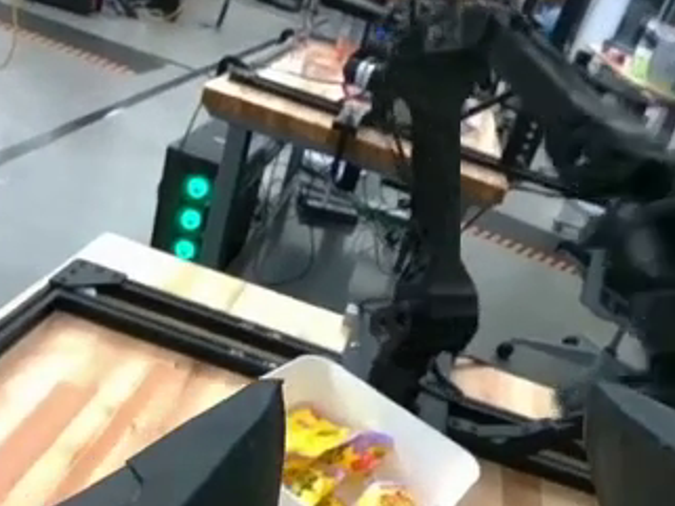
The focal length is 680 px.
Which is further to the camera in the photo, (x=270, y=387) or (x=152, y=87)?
(x=152, y=87)

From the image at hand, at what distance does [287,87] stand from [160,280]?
3.657 feet

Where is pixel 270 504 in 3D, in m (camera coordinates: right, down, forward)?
(-0.009, 0.035, 0.094)

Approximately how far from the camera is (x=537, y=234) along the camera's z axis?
3.79 meters

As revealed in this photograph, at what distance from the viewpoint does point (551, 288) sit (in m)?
3.21

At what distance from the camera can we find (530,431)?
688 mm

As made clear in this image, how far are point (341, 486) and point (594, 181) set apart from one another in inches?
12.72

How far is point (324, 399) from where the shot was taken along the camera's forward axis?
646 millimetres

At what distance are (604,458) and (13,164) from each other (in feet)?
10.78

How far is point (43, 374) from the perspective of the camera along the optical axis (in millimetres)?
642

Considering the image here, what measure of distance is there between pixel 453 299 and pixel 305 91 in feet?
4.27

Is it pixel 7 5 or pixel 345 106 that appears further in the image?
pixel 7 5

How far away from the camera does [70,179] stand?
3.06 meters

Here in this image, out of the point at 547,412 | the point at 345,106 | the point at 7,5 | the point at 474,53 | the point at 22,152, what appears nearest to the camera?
the point at 474,53

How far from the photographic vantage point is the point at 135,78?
457.4 cm

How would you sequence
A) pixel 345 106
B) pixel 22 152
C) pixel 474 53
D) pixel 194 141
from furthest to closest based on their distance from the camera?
1. pixel 22 152
2. pixel 194 141
3. pixel 345 106
4. pixel 474 53

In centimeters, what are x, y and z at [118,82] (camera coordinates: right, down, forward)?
(-134.8, -104.9, 438.9)

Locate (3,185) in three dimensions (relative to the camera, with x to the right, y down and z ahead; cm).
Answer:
(-134.3, -26.7, 284.9)

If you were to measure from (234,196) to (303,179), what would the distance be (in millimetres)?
988

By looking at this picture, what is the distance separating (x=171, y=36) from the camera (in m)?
5.64

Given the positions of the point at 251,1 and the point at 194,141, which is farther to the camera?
the point at 251,1

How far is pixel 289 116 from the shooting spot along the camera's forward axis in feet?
5.55

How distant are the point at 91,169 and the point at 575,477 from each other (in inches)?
115.17
